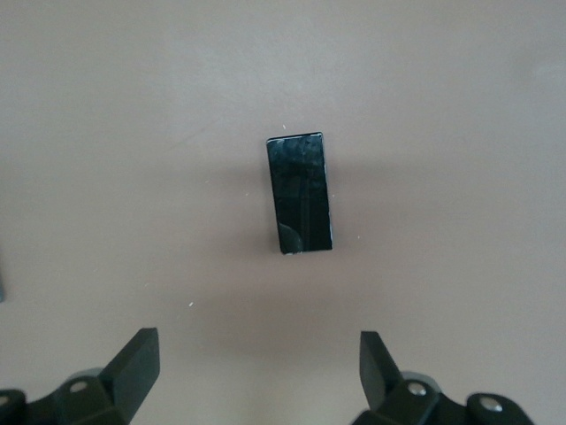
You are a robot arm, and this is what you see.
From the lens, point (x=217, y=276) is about 49.0 cm away.
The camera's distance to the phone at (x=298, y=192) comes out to 45.0 cm.
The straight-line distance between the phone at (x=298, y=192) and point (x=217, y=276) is 16.9 cm.
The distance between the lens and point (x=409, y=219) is 47.1 cm.
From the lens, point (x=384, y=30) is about 40.8 cm away.
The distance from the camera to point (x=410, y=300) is 50.3 cm.
